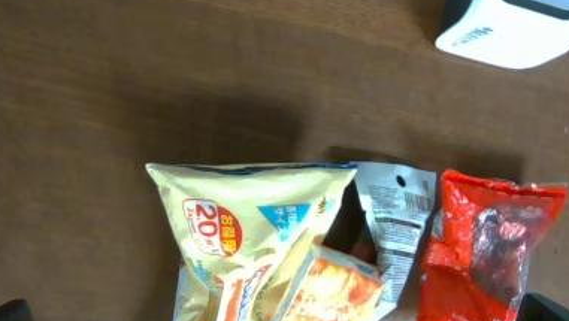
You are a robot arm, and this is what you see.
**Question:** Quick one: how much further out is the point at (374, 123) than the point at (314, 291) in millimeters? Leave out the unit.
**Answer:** 68

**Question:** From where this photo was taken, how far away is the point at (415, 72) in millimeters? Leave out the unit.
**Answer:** 382

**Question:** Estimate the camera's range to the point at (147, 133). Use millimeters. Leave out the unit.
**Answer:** 338

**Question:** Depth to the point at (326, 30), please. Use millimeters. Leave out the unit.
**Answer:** 366

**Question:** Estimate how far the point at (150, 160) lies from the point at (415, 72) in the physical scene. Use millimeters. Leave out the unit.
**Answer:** 214

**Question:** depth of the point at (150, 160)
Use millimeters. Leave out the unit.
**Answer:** 339

